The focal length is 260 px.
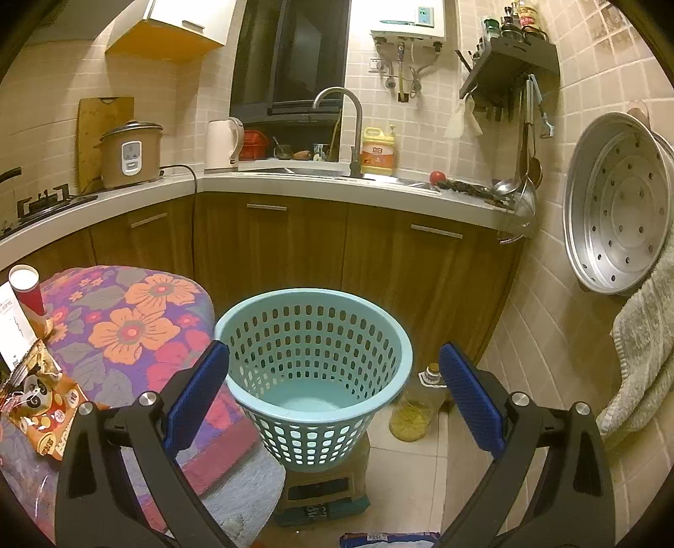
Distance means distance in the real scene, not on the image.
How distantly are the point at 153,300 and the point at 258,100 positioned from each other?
1442 millimetres

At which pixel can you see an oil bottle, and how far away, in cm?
[415,411], 76.7 cm

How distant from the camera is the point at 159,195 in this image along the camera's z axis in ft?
1.99

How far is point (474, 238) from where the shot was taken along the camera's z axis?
62.3cm

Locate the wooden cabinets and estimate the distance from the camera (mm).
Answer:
[379, 261], 728 mm

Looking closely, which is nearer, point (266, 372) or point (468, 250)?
point (266, 372)

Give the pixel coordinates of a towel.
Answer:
[640, 350]

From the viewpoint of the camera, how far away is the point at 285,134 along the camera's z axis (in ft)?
4.11

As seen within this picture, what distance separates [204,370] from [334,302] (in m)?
0.37

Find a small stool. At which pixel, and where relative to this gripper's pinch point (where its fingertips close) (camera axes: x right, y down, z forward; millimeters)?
(324, 489), offset (-25, 418, 279)

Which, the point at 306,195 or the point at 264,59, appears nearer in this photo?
the point at 306,195

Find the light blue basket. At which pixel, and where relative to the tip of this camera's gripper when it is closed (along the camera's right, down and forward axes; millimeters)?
(314, 362), offset (-44, 138, 363)

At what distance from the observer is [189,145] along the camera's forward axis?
1.09 metres

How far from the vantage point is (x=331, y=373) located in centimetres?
49.1

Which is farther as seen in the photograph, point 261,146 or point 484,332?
point 261,146

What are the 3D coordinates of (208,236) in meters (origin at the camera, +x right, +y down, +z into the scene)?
(-0.466, -0.137, 0.863)

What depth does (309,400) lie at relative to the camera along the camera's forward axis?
1.557ft

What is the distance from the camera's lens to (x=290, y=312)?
0.45 m

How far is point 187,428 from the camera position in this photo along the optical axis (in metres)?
0.07

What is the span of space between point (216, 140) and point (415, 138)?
0.88 metres

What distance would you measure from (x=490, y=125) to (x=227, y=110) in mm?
1375

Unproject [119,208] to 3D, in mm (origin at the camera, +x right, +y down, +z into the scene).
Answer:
(-560, -170, 478)
